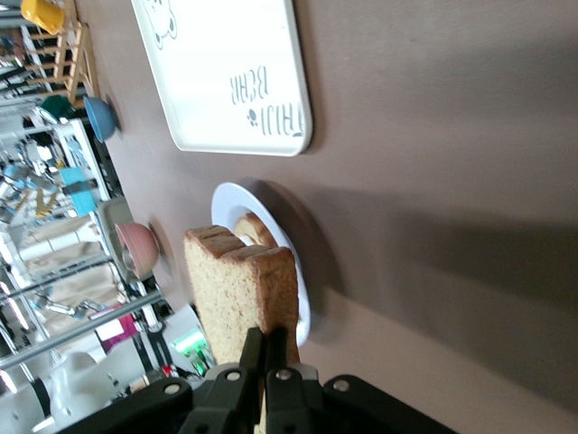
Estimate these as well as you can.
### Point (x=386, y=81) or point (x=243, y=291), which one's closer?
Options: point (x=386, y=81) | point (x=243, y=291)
point (x=243, y=291)

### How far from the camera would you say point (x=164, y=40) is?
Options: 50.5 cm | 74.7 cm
50.5 cm

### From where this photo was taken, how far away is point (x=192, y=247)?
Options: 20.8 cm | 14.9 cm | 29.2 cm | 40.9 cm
20.8 cm

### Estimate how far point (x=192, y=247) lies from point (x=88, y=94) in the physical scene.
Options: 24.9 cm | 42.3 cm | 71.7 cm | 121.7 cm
121.7 cm

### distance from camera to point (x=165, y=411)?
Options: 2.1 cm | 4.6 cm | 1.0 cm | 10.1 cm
10.1 cm

